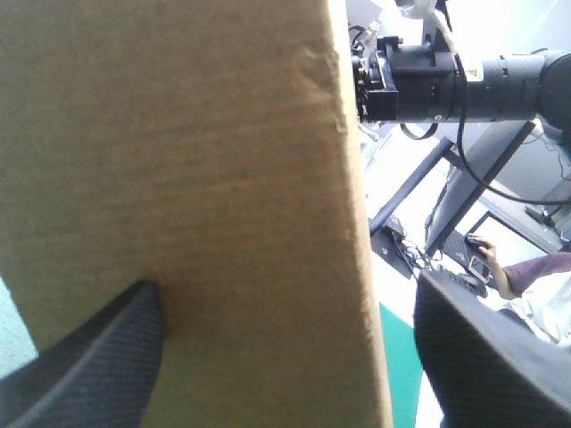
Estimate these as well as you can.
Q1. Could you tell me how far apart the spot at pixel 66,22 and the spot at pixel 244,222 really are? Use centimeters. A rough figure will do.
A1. 6 cm

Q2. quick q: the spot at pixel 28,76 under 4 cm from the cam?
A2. No

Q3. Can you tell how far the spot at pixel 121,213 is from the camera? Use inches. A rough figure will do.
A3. 4 in

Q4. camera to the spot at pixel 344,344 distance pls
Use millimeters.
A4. 113 mm

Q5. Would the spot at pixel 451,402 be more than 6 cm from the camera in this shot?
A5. Yes

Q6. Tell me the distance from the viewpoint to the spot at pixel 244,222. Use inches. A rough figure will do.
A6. 4 in

